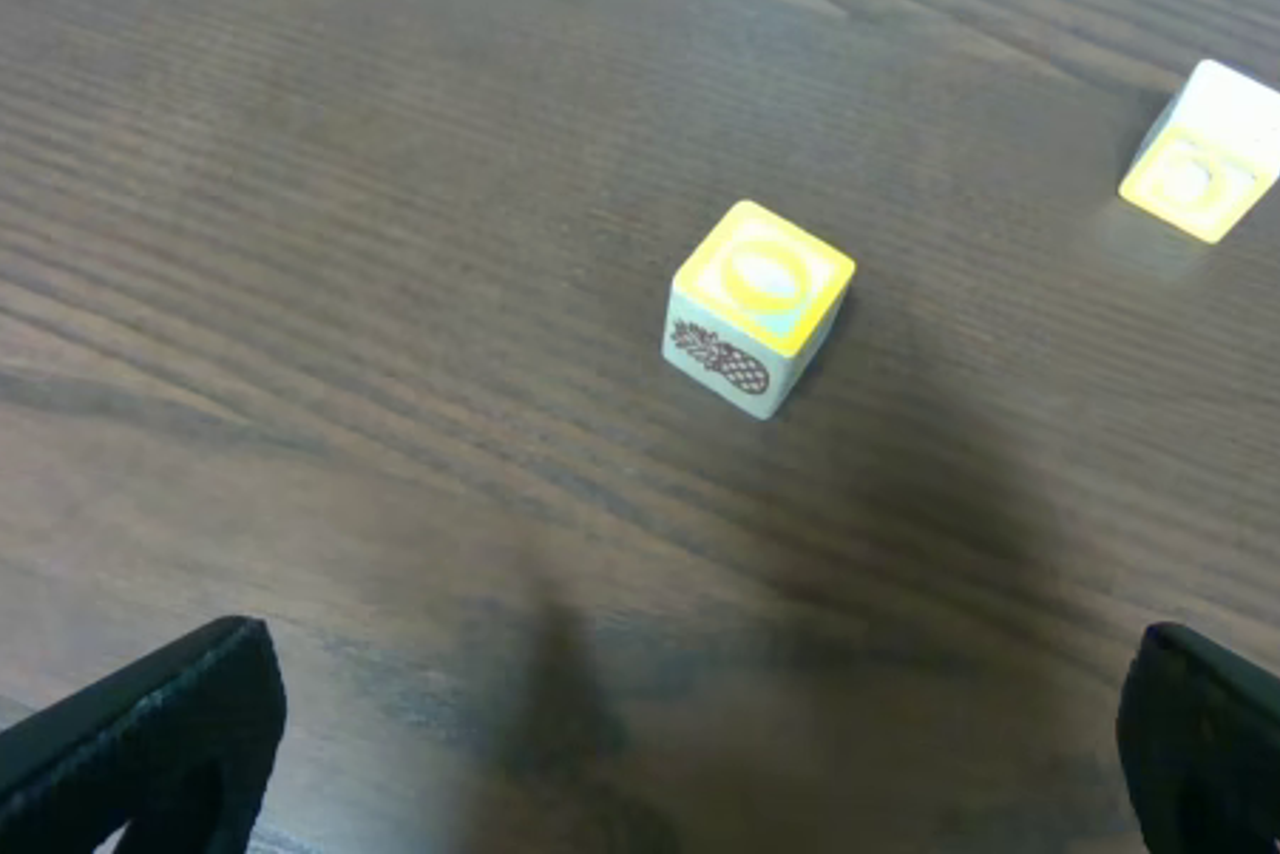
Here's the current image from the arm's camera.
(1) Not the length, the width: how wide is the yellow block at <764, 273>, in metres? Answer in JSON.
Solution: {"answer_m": 0.029}
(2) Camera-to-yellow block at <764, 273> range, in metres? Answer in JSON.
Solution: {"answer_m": 0.193}
